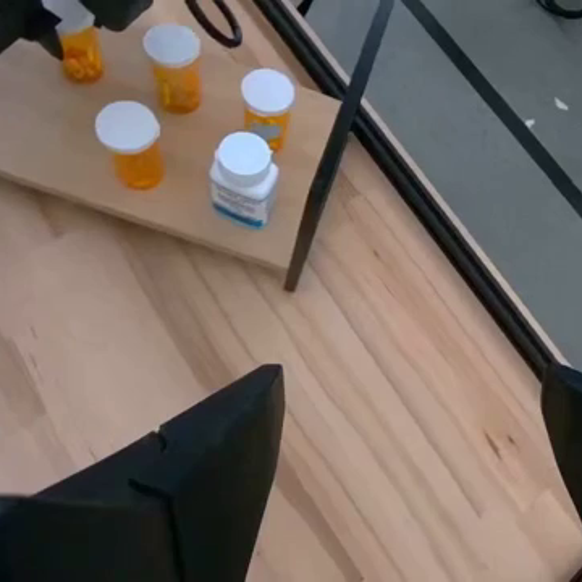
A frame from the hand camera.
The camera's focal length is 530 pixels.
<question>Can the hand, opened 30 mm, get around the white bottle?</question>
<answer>No</answer>
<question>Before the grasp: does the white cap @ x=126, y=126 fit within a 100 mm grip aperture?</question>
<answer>Yes</answer>
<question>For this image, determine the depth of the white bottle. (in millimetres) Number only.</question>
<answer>393</answer>
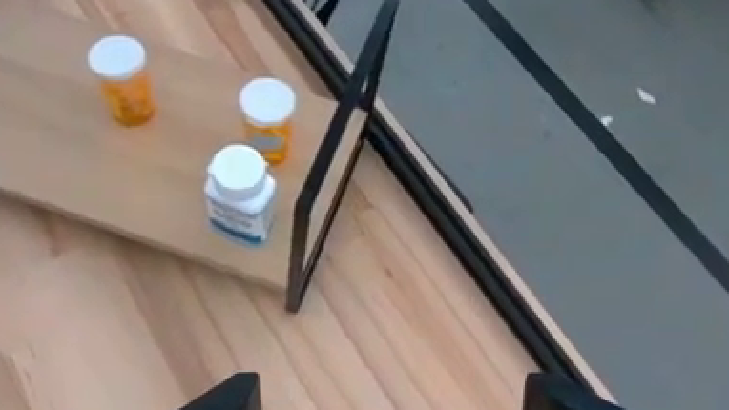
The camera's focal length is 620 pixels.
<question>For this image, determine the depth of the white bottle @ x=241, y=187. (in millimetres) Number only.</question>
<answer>447</answer>
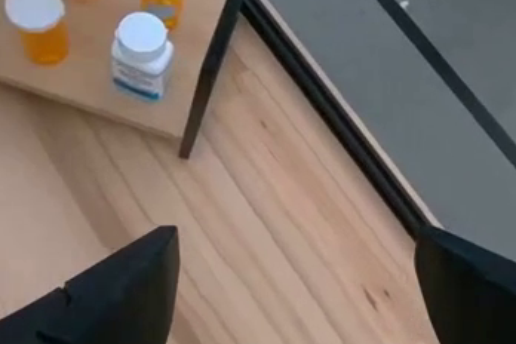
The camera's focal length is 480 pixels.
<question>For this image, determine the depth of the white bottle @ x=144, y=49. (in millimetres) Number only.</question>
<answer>392</answer>
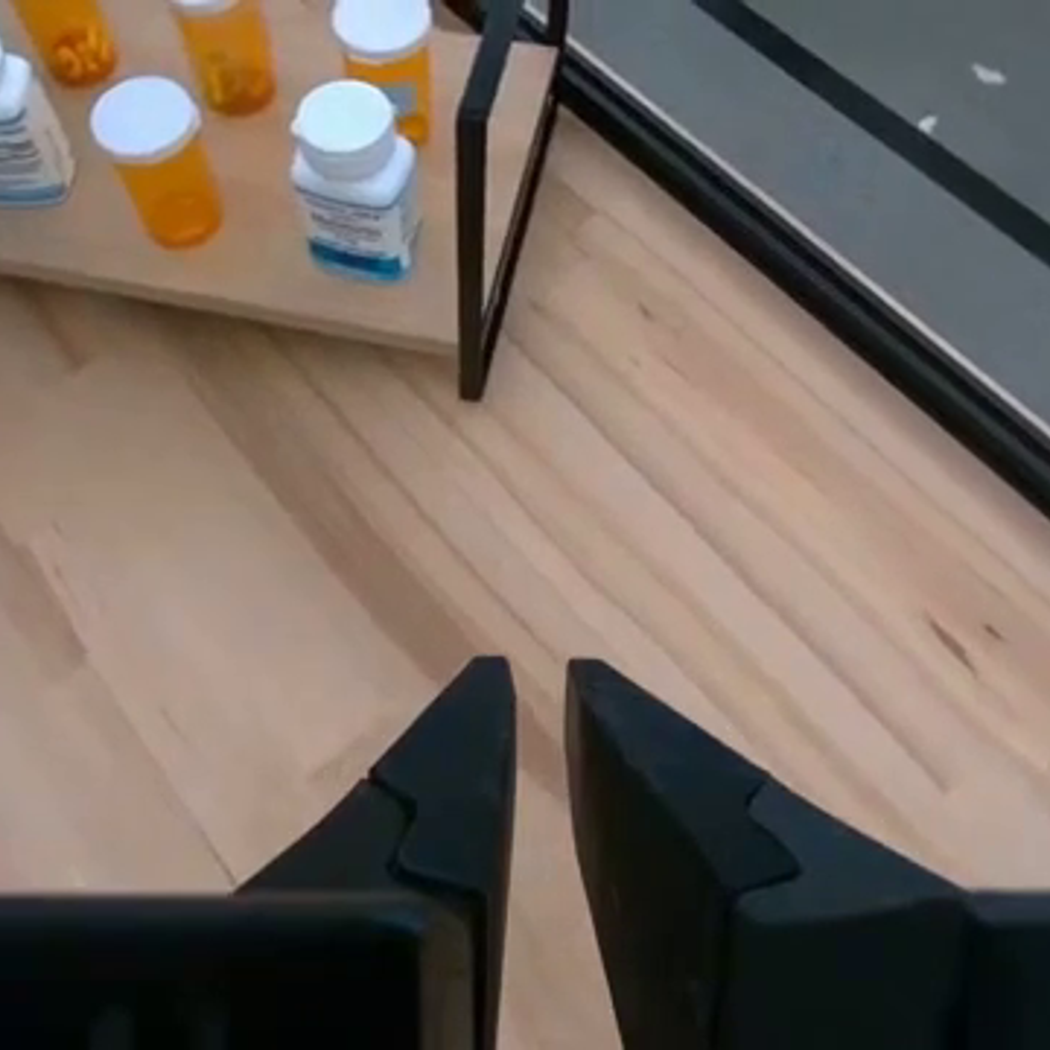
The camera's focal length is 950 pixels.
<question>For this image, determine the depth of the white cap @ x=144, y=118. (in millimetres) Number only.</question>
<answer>407</answer>
